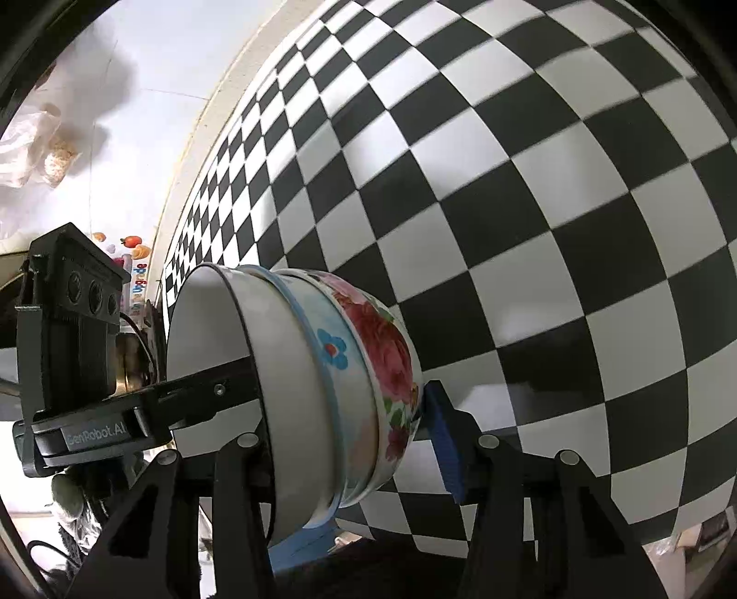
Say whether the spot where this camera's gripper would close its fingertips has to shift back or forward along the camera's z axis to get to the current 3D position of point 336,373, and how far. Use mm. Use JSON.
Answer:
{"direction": "back", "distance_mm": 48}

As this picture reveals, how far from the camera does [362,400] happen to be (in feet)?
0.281

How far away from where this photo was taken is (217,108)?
11.97 inches

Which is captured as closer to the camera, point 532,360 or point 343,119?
point 532,360

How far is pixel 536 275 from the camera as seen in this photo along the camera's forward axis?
10.4 cm

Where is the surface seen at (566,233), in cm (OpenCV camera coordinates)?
(8.2, -3.4, 9.3)

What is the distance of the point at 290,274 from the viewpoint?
0.350ft

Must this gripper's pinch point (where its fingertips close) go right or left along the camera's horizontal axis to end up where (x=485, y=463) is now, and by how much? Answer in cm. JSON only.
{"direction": "right", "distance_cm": 3.3}

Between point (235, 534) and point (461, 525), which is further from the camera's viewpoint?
point (461, 525)

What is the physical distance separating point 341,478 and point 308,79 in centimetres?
30.2

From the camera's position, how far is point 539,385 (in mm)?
105

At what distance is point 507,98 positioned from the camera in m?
0.097

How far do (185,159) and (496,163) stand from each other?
509 millimetres

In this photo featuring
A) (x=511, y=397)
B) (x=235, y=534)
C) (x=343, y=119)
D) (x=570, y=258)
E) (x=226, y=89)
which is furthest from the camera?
(x=226, y=89)

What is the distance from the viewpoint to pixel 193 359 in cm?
13.7

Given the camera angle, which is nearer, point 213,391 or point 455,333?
point 213,391

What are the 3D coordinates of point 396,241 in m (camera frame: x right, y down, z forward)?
(0.016, -0.040, 0.150)

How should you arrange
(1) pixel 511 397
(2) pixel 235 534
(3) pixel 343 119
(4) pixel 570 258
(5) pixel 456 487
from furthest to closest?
(3) pixel 343 119 > (1) pixel 511 397 > (4) pixel 570 258 > (5) pixel 456 487 > (2) pixel 235 534

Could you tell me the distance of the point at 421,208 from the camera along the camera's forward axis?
0.453ft

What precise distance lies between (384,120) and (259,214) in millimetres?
158

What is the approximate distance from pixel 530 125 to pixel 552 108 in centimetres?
1.6

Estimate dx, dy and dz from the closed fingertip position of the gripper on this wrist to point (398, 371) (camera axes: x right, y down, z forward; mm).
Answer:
(10, -17, -29)

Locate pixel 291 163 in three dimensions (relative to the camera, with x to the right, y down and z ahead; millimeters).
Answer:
(-64, -130, 213)

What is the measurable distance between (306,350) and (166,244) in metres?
0.741

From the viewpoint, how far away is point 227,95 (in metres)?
0.287

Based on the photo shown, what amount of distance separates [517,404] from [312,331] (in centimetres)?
9.6

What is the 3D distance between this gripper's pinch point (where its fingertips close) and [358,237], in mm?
93
